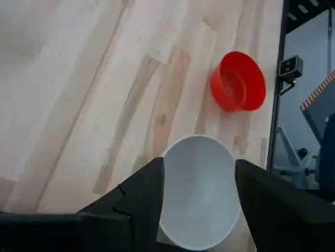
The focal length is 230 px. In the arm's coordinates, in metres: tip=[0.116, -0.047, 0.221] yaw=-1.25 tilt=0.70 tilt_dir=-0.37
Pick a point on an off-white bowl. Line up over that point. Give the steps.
Off-white bowl: pixel (199, 196)
Going straight down, the gripper lands at: (106, 169)
Error right in the picture ≈ 0.160 m
Error up in the picture ≈ -0.046 m
Picture right, in the arm's axes = (cos(yaw), sin(yaw)) = (cos(-1.25), sin(-1.25)) = (0.315, -0.949)
Picture up, in the arm's axes = (-sin(yaw), cos(yaw)) = (0.949, 0.315)
Move = error right × picture right + error up × picture up = 0.160 × (0.315, -0.949) + (-0.046) × (0.949, 0.315) = (0.007, -0.166) m
Target = tip + move = (0.116, -0.047) + (0.007, -0.166) = (0.123, -0.213) m
Length of the move = √(0.007² + (-0.166)²) = 0.166 m
Lined up before moving (within 0.02 m)? 0.166 ≥ 0.02, so no
